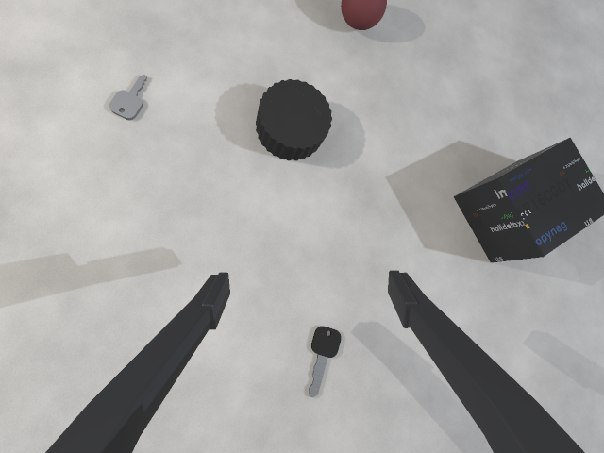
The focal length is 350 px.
**Question:** Tell me the distance from the viewpoint to the box at pixel (533, 204).
**Answer:** About 26.4 centimetres.

**Question:** Straight-line distance, the cap at pixel (293, 120) to the key at pixel (323, 352)?
**Answer:** About 17.7 centimetres.

**Question:** Give the depth of the cap at pixel (293, 120) relative to the camera.
**Answer:** About 26.5 centimetres.

